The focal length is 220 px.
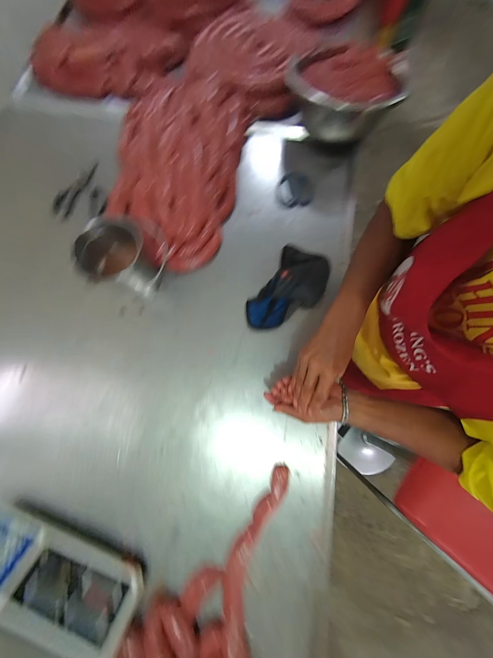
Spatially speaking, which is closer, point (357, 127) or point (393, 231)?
point (393, 231)

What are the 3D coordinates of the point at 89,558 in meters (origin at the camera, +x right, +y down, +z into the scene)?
(-0.273, 0.402, 0.392)

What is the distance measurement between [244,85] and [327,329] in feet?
2.280

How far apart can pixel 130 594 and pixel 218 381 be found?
0.373 metres

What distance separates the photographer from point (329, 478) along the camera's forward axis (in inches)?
17.26

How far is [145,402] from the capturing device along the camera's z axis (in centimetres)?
49.5

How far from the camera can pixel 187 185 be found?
1.641 ft

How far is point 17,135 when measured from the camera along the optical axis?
636 millimetres

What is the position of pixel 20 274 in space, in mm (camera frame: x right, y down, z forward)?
(-878, -210, 866)

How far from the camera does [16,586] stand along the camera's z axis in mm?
359

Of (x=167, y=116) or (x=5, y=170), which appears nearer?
(x=167, y=116)

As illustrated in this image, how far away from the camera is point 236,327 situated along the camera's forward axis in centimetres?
54.5

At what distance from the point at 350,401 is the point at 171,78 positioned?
0.916 m

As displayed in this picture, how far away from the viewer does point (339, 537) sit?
1.037 m

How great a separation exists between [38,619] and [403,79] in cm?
122.9

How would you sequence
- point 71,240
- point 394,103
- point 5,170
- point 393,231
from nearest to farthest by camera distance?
1. point 393,231
2. point 394,103
3. point 5,170
4. point 71,240

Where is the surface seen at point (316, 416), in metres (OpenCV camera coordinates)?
(0.118, 0.147, 0.371)

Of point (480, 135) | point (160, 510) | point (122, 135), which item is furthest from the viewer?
point (122, 135)

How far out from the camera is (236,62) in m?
0.574

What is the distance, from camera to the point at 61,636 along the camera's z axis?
33.0 cm

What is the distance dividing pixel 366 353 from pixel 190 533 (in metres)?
0.525

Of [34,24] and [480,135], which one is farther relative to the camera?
[34,24]

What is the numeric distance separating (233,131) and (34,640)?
100.4cm
